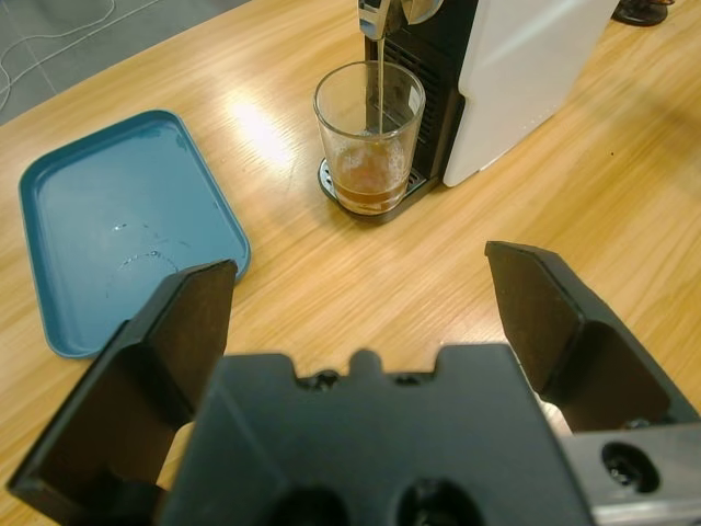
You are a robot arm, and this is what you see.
In this picture, how far from the camera is pixel x=610, y=389? No need to be exact. Spell it out. Answer: seven centimetres
Kindly provide the distance between the coffee seen at x=369, y=187 and pixel x=136, y=279. No need to be exact. Spell it out. Answer: twenty-one centimetres
Tell me the distance from the viewpoint to the coffee seen at x=369, y=187. No need to be exact. Spell it out. Answer: twenty-five centimetres
What depth would a depth sensor at the camera report for pixel x=491, y=231? No need to be exact. Spell it out. Answer: twenty-nine centimetres
Find the distance between pixel x=48, y=182 and pixel x=186, y=141. No need to be exact. Spell it out. Answer: fourteen centimetres
Is pixel x=152, y=357 set back farther from the camera than pixel x=55, y=241? (Y/N) Answer: N
Which is the closer of the two, pixel x=48, y=182 or pixel x=136, y=279? Answer: pixel x=136, y=279
